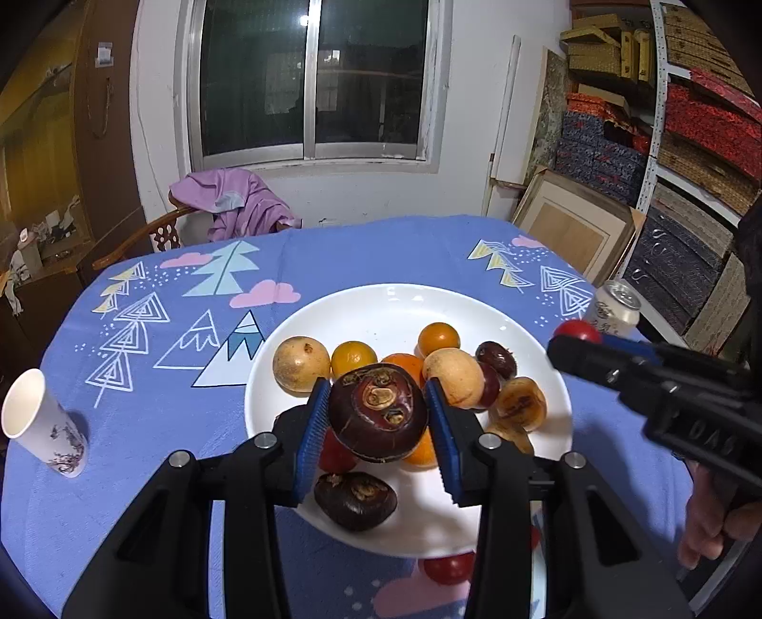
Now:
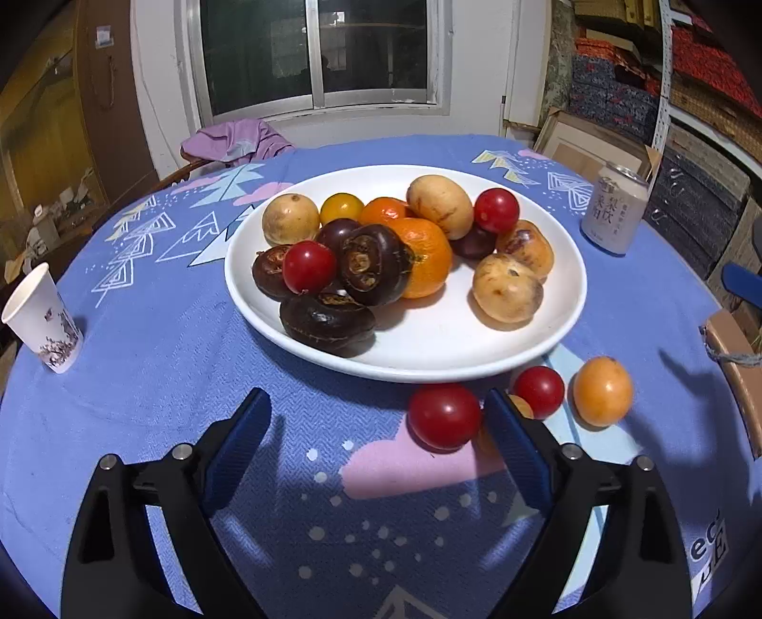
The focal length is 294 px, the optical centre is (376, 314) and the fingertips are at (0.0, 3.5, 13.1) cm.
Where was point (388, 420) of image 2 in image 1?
[404, 563]
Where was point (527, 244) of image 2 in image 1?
[526, 411]
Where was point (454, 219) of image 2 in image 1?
[467, 402]
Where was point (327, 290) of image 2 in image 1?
[354, 473]
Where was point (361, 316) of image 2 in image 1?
[386, 504]
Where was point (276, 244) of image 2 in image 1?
[290, 391]
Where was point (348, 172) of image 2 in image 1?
[353, 295]
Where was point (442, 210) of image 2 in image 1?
[458, 396]
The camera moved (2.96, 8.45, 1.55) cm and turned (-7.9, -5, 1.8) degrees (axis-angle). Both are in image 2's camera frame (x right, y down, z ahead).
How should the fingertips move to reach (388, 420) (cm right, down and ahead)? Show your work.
Same point in image 1: (404, 563)
Lens distortion: too large to triangulate
Depth by eye ≈ 13.6 cm
Right of the camera ≈ 0.5 cm
Down from the camera ≈ 5.2 cm
Offset = (right, down, depth) − fingertips = (0.5, 5.2, 13.6) − (0.0, 3.5, 13.1) = (0.5, 1.7, 0.5) cm
Between the fingers? maybe
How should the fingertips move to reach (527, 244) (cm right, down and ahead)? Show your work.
Same point in image 1: (526, 411)
Lens distortion: too large to triangulate
Depth by eye ≈ 16.4 cm
Right of the camera ≈ 9.5 cm
Down from the camera ≈ -4.4 cm
Offset = (right, down, depth) − fingertips = (9.5, -4.4, 16.4) − (0.0, 3.5, 13.1) = (9.5, -7.9, 3.3) cm
Between the fingers? no
